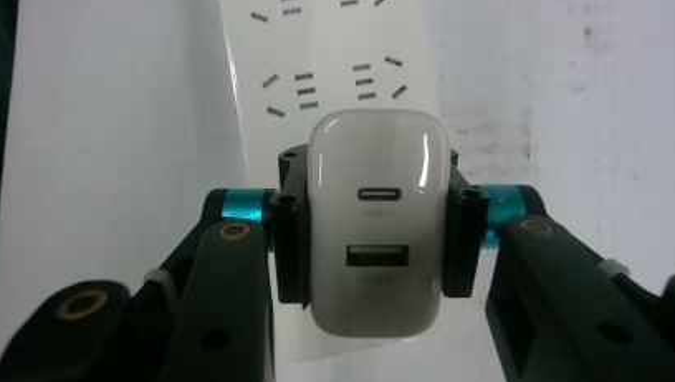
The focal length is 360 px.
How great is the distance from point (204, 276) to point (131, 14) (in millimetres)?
178

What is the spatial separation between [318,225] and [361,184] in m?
0.01

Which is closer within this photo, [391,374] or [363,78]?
[363,78]

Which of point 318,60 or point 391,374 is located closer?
point 318,60

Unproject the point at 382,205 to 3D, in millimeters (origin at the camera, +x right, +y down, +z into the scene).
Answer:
(11, 4, 85)

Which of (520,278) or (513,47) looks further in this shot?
(513,47)

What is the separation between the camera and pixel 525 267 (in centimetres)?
6.4

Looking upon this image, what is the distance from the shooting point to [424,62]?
6.21 inches

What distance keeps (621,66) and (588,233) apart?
3.66 inches

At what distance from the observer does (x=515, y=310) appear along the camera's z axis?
0.227ft

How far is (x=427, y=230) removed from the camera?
8.7 cm

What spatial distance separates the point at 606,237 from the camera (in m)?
0.19

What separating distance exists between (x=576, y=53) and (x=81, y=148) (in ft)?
0.86

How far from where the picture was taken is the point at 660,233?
0.19m

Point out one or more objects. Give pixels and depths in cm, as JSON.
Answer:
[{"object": "white USB charger", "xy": [376, 219], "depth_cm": 8.6}]

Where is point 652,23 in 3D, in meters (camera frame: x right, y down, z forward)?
(0.173, -0.091, 0.198)

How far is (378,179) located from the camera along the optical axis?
85 millimetres

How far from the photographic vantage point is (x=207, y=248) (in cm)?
6.8
